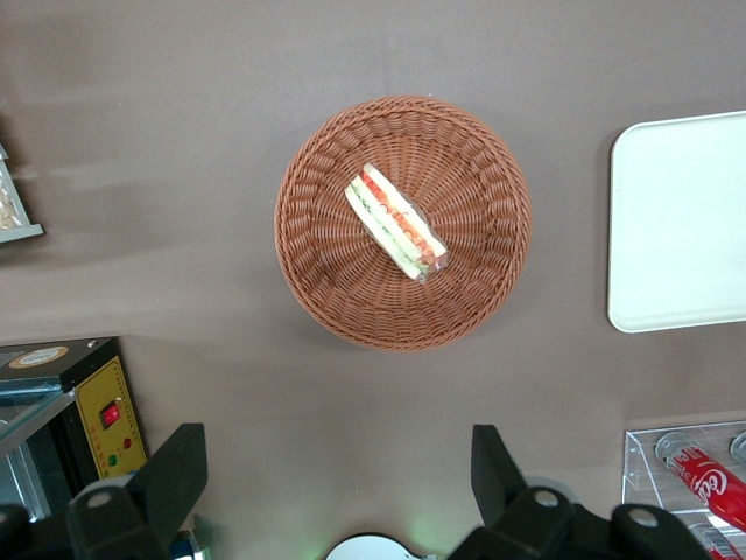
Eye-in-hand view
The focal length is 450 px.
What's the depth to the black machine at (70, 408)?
503 mm
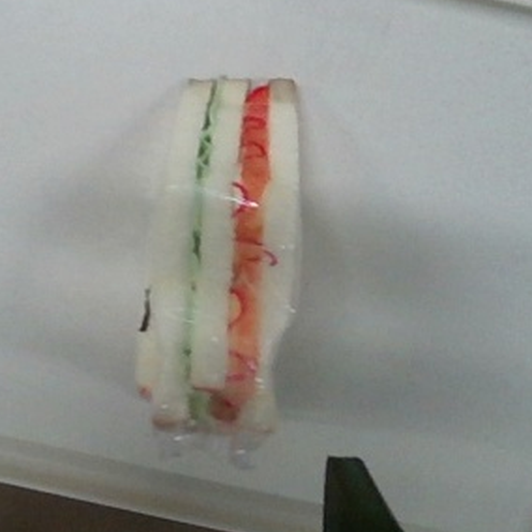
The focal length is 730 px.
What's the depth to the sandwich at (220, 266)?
263 mm
